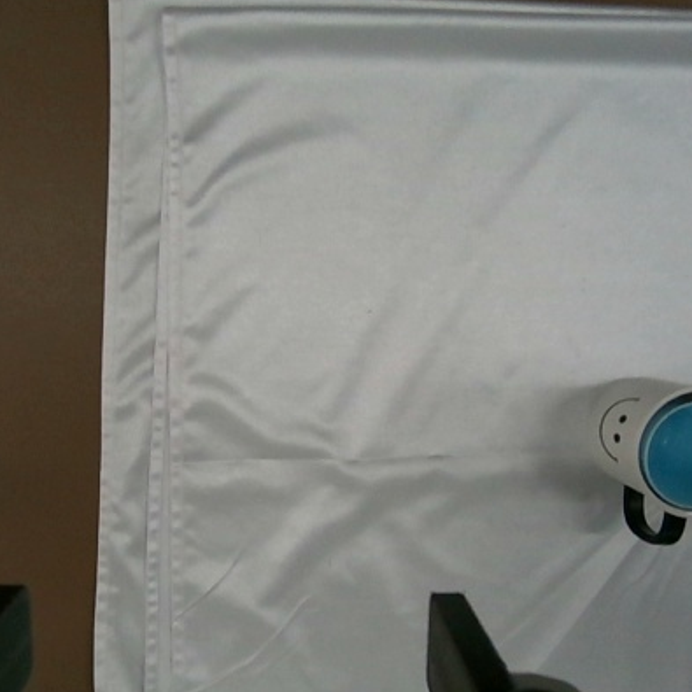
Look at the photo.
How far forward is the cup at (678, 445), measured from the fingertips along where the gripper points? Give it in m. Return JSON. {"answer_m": 0.308}
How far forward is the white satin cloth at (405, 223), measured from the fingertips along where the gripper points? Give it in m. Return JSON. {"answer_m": 0.395}
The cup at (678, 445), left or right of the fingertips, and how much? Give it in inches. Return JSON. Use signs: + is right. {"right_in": 11.6}
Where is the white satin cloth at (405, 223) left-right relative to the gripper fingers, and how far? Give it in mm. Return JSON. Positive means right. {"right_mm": 115}
